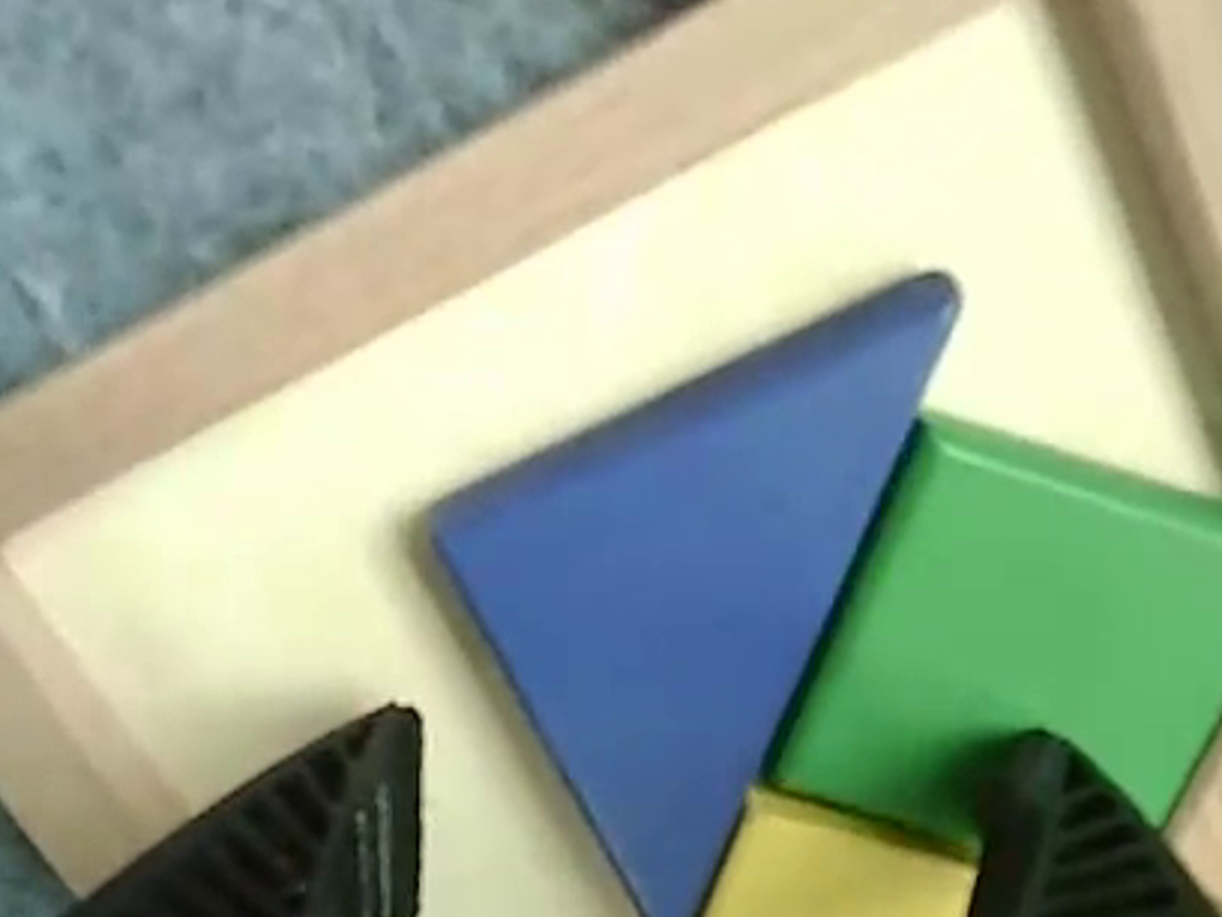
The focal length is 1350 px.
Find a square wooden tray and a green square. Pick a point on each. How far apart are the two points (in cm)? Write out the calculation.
Square wooden tray: pixel (504, 166), depth ≈ 10.0 cm
Green square: pixel (1043, 630), depth ≈ 11.3 cm
Gap in the image plane ≈ 5.8 cm
Depth gap = 11.3 − 10.0 = 1.3 cm
Straight-line distance = √(gap in the image plane² + depth gap²) = √(5.8² + 1.3²) = 5.9 cm
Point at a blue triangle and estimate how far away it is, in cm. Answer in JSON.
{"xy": [702, 570], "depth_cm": 11.2}
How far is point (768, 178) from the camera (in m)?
0.107
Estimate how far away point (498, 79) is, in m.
0.106
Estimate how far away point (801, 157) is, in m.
0.106
